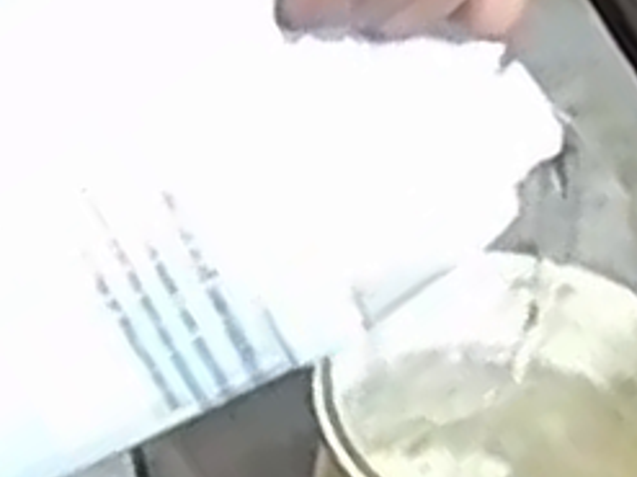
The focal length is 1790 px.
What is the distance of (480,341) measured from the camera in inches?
34.99

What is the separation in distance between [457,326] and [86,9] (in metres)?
0.36

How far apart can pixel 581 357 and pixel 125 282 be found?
359 millimetres

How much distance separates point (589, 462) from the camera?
0.88 metres

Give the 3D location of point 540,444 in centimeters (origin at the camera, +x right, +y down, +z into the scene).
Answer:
(10.6, 10.0, 88.4)

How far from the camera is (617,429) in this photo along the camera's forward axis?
0.88 meters

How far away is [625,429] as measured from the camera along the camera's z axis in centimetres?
88.1

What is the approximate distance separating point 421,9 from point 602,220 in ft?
2.01

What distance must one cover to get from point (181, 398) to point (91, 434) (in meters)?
0.03

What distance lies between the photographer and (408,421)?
88.2cm

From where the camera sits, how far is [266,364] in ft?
2.07

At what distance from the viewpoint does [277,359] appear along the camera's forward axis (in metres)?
0.63

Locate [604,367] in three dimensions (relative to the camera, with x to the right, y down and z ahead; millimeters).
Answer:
(136, 62, 879)

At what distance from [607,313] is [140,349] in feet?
1.10

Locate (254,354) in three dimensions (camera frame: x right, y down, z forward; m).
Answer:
(-0.023, 0.040, 0.626)

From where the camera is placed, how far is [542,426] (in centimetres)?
88.4

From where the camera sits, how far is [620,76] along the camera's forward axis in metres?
1.26
